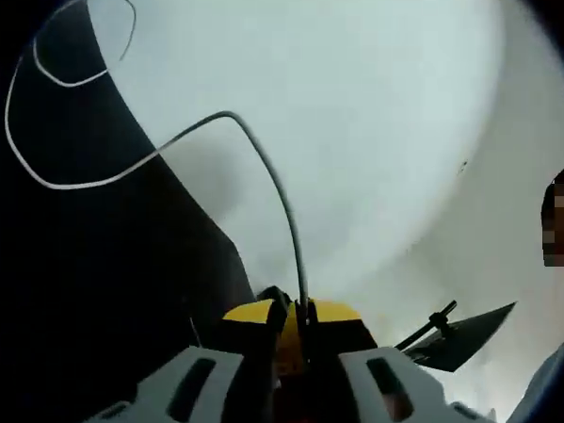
Could you estimate how far the point at x=353, y=146 is from the camera?
(A) 26 cm
(B) 51 cm
Answer:
B
What's the depth to the point at x=252, y=296?
(A) 107 cm
(B) 402 cm
(C) 208 cm
(D) 56 cm
Answer:
D
I'm trying to tell which is farther from the camera, the point at x=205, y=153 or the point at x=396, y=222.
(A) the point at x=396, y=222
(B) the point at x=205, y=153
Answer:
A
